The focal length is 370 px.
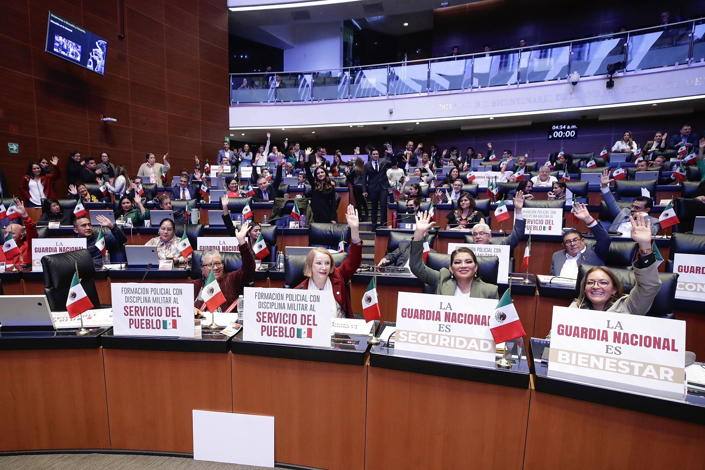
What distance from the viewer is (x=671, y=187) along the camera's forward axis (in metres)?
6.17

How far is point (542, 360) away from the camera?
6.01 ft

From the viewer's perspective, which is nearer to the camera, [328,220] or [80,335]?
[80,335]

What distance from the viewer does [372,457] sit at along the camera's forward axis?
1.95 metres

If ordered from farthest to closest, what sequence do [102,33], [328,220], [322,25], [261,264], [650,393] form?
[322,25] > [102,33] > [328,220] > [261,264] > [650,393]

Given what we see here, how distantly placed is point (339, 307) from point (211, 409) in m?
1.02

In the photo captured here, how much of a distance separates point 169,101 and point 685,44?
13730mm

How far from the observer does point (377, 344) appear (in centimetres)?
203

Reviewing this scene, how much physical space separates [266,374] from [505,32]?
15897 mm

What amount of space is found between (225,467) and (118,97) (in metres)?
10.0

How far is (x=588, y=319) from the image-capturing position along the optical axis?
167cm

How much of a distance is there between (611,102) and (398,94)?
19.9ft

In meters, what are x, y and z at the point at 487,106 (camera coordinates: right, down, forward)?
(4.18, -3.98, 11.47)

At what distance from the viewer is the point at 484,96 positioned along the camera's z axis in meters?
11.5

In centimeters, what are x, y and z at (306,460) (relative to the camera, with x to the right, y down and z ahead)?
(-26, 125, 206)

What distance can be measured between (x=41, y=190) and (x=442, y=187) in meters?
8.00

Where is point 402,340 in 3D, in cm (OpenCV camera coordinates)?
(26, 55, 193)

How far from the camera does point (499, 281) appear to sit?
322 cm

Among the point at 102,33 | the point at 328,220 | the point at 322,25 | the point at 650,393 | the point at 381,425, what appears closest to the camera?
the point at 650,393

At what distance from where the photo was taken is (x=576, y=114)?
11734 millimetres

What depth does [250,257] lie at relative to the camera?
294 centimetres

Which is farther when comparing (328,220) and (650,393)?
(328,220)

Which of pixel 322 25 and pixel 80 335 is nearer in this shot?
pixel 80 335
